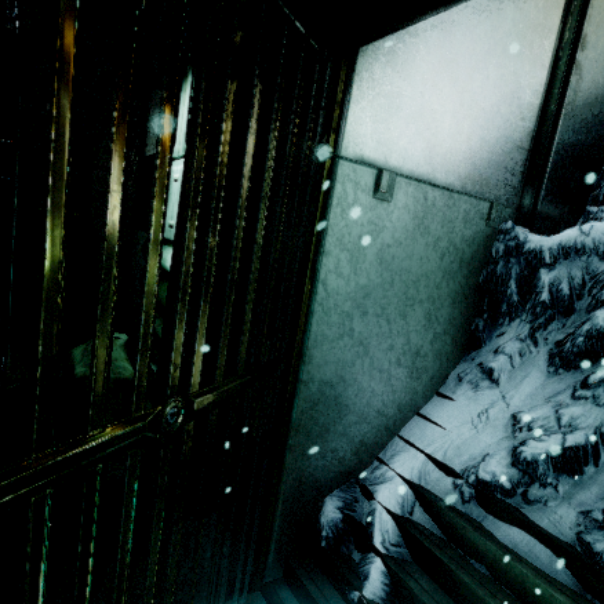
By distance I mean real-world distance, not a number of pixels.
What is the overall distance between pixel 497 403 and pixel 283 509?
4.84ft

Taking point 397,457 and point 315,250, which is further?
point 397,457

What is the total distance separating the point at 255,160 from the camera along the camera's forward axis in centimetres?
223

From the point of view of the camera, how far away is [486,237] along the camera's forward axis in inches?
120

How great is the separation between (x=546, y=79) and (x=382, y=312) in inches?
77.3

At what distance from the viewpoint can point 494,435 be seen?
8.55 feet

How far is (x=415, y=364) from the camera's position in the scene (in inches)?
116

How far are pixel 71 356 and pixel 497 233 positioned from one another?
365 cm

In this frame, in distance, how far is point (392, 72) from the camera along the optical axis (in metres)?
2.38

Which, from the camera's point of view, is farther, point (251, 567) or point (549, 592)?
point (251, 567)

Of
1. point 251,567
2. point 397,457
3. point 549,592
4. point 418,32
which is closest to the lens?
point 549,592

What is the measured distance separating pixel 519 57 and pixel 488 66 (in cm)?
29

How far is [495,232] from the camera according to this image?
3.08 meters

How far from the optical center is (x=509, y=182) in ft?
9.98

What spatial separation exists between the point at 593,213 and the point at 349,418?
2308mm

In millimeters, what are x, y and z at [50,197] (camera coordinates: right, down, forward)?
(-531, -218, 948)

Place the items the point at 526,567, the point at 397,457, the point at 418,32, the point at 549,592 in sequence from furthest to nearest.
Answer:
1. the point at 397,457
2. the point at 418,32
3. the point at 526,567
4. the point at 549,592

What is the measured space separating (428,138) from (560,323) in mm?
1379

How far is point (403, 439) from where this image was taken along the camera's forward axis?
2.95m

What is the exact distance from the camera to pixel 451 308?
301 cm

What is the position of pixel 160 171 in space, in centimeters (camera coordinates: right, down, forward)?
(-38, -35, 122)

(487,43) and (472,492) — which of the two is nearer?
(472,492)

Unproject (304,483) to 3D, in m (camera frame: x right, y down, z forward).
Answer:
(0.01, 1.12, 2.67)
